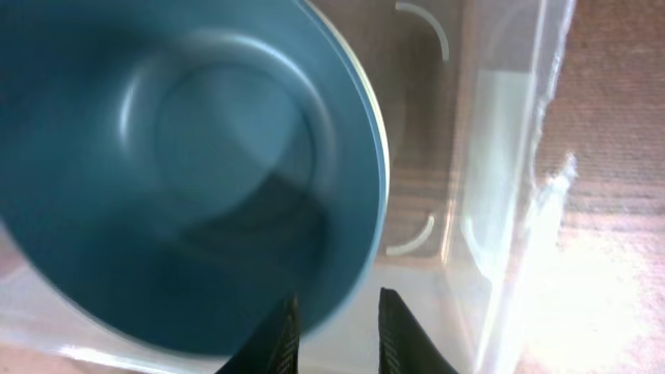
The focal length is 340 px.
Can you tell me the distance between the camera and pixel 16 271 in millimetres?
225

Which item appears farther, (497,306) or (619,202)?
(497,306)

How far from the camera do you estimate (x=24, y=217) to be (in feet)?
0.503

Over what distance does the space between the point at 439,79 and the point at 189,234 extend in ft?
0.543

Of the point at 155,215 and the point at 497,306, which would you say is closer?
the point at 155,215

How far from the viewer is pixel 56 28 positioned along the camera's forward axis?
0.470 ft

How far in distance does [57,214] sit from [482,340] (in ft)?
0.871

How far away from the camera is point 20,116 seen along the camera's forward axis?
0.149 meters

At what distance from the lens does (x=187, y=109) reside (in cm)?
18.9

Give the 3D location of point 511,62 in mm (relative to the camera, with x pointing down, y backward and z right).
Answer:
(-63, -171, 93)

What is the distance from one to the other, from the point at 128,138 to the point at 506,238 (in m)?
0.228

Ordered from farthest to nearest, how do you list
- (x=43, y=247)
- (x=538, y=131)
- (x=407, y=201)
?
1. (x=407, y=201)
2. (x=538, y=131)
3. (x=43, y=247)

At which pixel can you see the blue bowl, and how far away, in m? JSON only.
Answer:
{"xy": [187, 156], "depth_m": 0.196}

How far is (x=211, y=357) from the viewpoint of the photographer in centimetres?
15.4

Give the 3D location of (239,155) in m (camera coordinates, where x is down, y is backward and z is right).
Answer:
(-0.018, -0.194, -0.052)

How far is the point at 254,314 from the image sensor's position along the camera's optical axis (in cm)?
16.9

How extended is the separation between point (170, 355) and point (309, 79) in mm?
147

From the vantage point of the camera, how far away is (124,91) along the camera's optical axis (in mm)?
180
